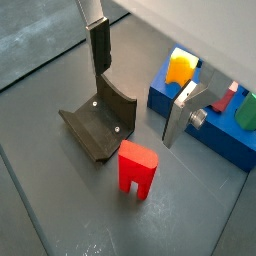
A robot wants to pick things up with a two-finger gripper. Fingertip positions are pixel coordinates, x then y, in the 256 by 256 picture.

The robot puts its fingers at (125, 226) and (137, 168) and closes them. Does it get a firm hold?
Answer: No

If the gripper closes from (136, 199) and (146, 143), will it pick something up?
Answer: Yes

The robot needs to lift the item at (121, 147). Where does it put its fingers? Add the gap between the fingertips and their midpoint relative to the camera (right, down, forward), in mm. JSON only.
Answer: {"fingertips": [[132, 194], [139, 143]], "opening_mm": 62, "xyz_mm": [17, 43, 229]}

